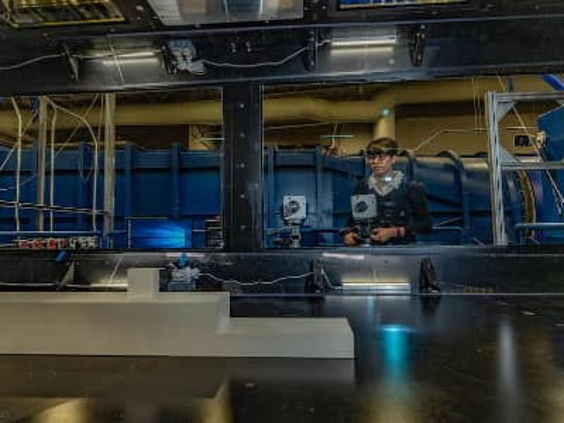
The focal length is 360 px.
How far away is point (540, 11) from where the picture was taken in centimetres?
116

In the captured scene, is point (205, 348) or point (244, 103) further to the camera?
point (244, 103)

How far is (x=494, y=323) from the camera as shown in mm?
788

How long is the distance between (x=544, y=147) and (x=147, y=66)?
72.0 inches

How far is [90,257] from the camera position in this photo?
4.12ft

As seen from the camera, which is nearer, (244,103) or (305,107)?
(244,103)

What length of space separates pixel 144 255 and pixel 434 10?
4.10 feet

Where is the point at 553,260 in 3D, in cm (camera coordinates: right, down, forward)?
(88, 16, 117)

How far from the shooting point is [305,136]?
3.22 m

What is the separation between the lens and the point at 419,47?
4.12ft

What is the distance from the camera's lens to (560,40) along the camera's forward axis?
49.6 inches

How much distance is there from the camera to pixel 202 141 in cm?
332

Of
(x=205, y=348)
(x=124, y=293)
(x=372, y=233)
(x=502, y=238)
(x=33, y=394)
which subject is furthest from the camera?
(x=372, y=233)

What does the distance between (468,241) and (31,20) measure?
299 centimetres

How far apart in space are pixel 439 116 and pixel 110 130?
9.29 ft

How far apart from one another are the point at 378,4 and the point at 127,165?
215 centimetres

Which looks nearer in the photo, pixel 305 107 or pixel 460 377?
pixel 460 377

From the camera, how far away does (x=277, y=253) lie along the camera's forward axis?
1222mm

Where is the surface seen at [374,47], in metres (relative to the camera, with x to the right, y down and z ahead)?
(0.33, -0.59, 1.30)

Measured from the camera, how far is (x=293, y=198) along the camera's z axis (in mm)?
1506

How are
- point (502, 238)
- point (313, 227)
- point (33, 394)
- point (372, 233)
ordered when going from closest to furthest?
point (33, 394) → point (502, 238) → point (372, 233) → point (313, 227)

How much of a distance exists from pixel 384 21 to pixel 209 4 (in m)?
0.57

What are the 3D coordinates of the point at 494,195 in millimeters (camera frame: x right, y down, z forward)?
(753, -57, 1288)
